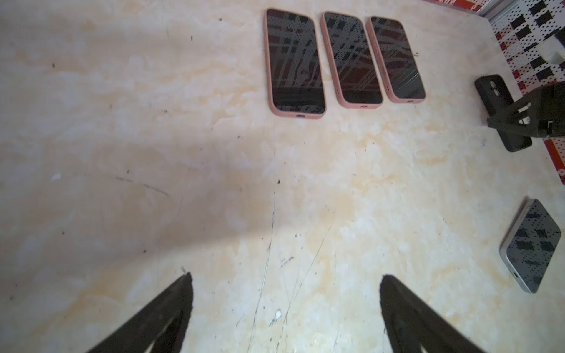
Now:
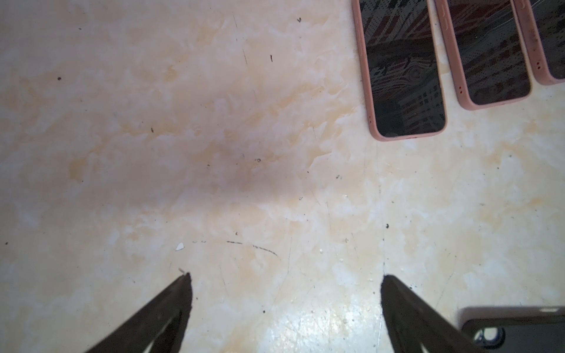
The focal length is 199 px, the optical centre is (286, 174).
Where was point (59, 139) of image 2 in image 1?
out of view
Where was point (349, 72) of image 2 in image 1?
[257, 64]
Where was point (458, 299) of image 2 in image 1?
[335, 247]
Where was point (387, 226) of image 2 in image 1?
[278, 181]
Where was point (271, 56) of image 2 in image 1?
[192, 36]
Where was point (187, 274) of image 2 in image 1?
[58, 205]
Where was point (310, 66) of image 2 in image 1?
[225, 52]
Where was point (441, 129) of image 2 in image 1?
[322, 113]
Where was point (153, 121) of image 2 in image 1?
[57, 58]
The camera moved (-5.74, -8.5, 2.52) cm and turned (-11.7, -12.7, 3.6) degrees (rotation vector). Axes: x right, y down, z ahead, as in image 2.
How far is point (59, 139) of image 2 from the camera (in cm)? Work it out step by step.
Same point in image 1: out of view, so can't triangulate
Depth by eye ≈ 17.7 cm
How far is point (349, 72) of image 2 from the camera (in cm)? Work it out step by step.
Same point in image 1: (257, 64)
Lens distortion: small, but non-square pixels can throw off triangulation
Depth by eye ≈ 20.1 cm
